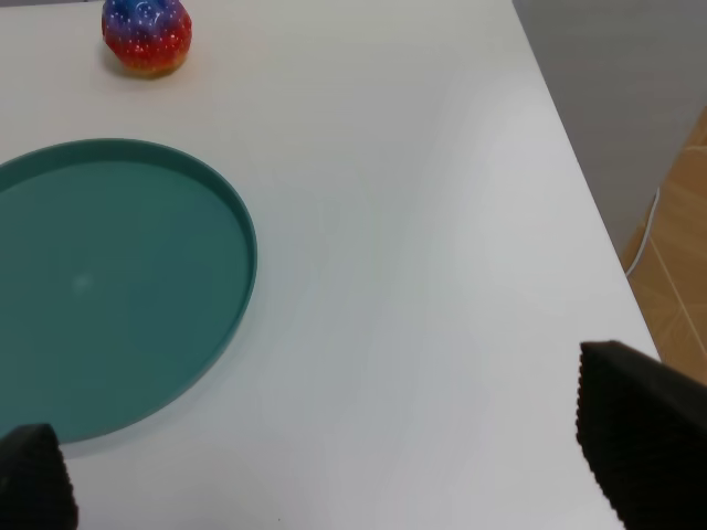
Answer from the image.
Query: How far does the camera sit from the surface at [272, 138]? Tell me briefly.
Result: The depth is 490 millimeters.
Query: I need the actual distance from the surface at [390, 178] to the surface at [486, 193], not the on-screen one. Tell me briefly.
Result: It's about 68 millimeters.
Query: What distance is the surface at [0, 172] from the camera at? Tell me briefly.
Result: Somewhere near 421 millimeters.
Query: Can you measure the surface at [306, 22] to the surface at [272, 138]? Tell me briefly.
Result: Roughly 153 millimeters.
Query: Where along the depth axis is the surface at [390, 178], counting from the camera? Tell me briefly.
Result: I'd estimate 473 millimeters.
Query: how far away is the surface at [152, 96] from the camera in this shot
Tell me briefly.
Result: Estimated at 511 millimeters.
